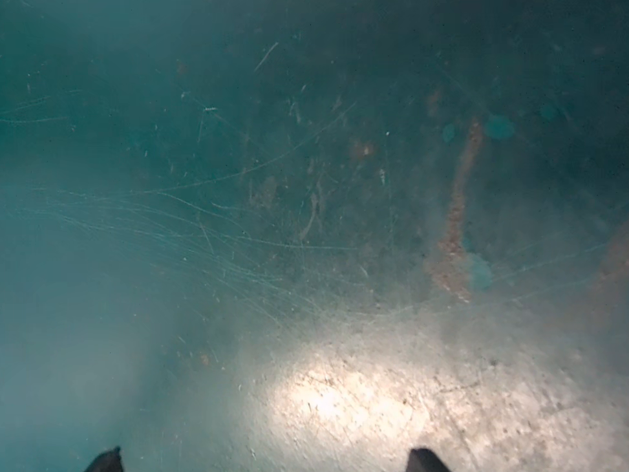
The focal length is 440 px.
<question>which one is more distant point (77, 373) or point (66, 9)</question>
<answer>point (77, 373)</answer>
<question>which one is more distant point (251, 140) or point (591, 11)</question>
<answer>point (251, 140)</answer>
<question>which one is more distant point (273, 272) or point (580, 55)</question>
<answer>point (273, 272)</answer>
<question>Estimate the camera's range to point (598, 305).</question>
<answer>roughly 5.7 inches</answer>
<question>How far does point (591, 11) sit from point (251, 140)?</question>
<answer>roughly 4.6 inches</answer>
